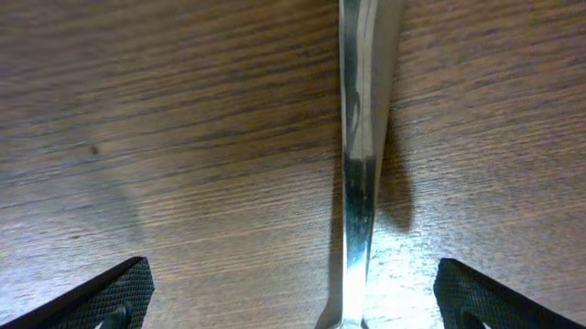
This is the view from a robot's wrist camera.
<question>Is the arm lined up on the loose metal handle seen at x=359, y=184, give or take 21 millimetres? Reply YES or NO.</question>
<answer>NO.</answer>
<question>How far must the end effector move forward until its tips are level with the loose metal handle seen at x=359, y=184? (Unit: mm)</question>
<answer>17</answer>
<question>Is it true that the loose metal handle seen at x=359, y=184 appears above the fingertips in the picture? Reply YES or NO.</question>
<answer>YES.</answer>
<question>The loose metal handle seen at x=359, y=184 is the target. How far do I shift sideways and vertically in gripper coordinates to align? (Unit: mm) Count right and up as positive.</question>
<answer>[23, 23]</answer>
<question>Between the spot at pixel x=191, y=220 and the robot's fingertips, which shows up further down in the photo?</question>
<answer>The robot's fingertips.</answer>
